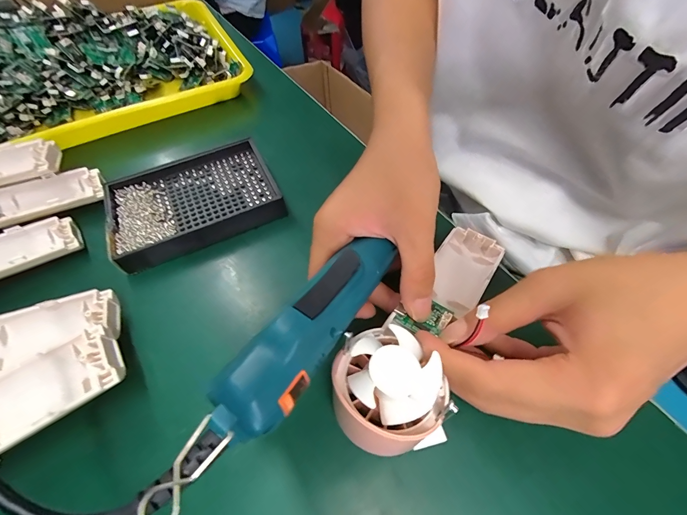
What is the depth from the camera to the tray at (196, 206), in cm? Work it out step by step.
Edge pixels: (106, 238), (275, 181)
True span across the view ≈ 15.9 cm
Apparent span = √((275 − 106)² + (238 − 181)²) = 178 px
Focal length ≈ 310 px
Distance = focal length × true span / apparent span = 310 × 15.9 / 178 = 27.7 cm
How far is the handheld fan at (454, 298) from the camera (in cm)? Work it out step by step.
Edge pixels: (455, 227), (386, 456)
True span across the view ≈ 15.4 cm
Apparent span = √((455 − 386)² + (456 − 227)²) = 239 px
Distance = focal length × true span / apparent span = 310 × 15.4 / 239 = 20.0 cm
